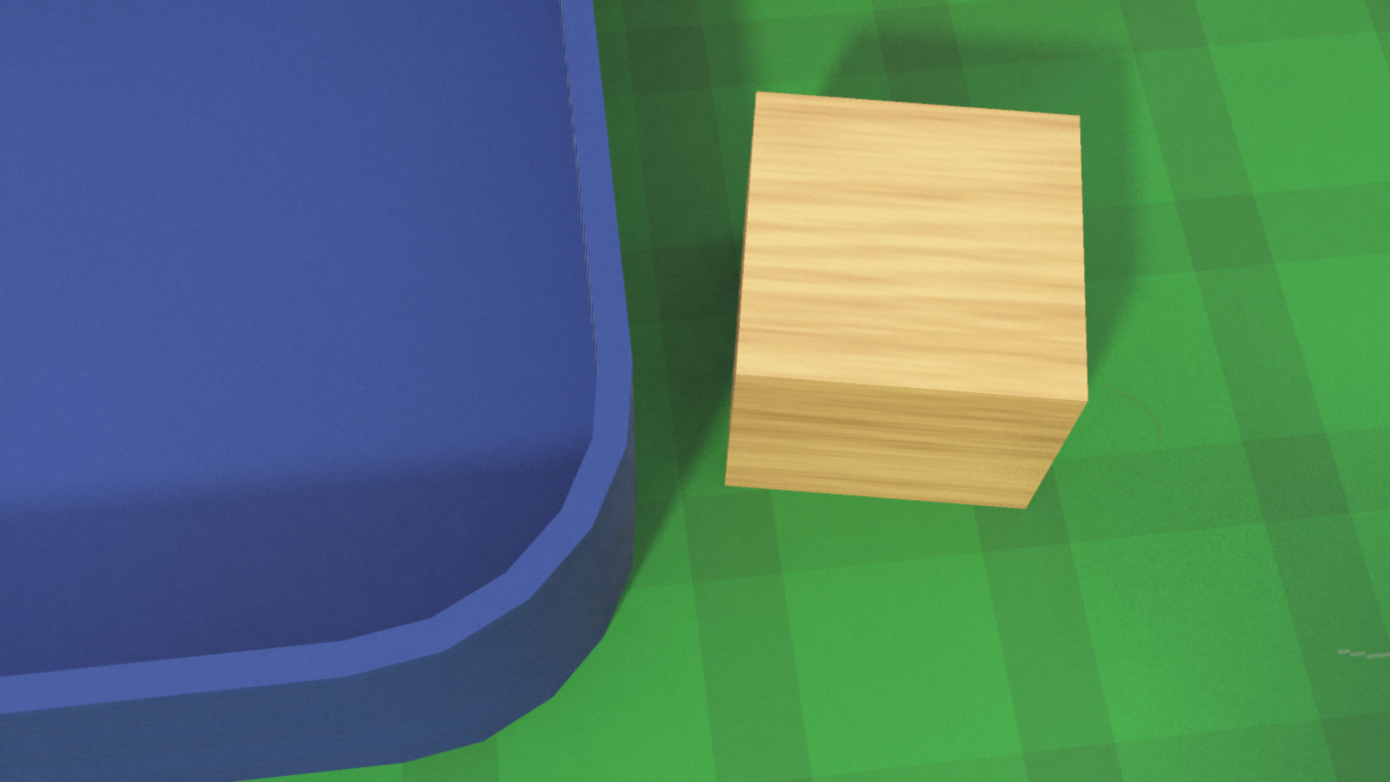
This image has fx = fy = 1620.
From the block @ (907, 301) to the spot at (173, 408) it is 11.6 cm.
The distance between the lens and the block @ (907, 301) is 22.2 cm.
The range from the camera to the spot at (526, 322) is 26.2 cm.
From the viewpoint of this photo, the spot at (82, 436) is 25.2 cm away.
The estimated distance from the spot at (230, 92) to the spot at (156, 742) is 12.0 cm.
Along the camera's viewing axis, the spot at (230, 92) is 27.9 cm out.
